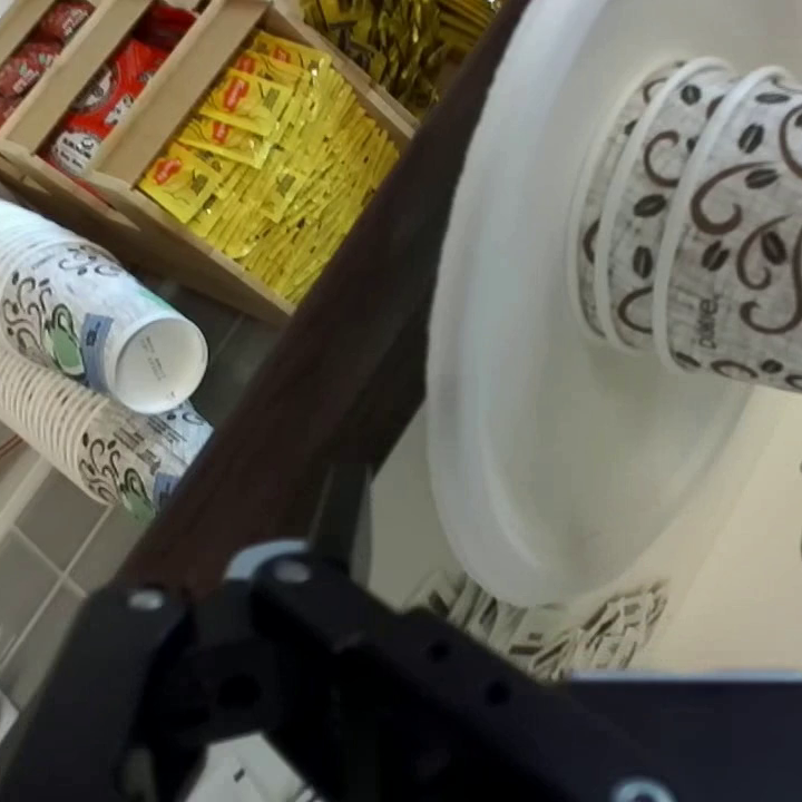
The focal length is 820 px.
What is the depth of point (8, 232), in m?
0.519
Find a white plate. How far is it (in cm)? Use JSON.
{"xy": [579, 436], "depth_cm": 25.3}
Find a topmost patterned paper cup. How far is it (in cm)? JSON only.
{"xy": [30, 282], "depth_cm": 47.9}
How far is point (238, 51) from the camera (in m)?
0.527
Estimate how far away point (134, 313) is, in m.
0.447
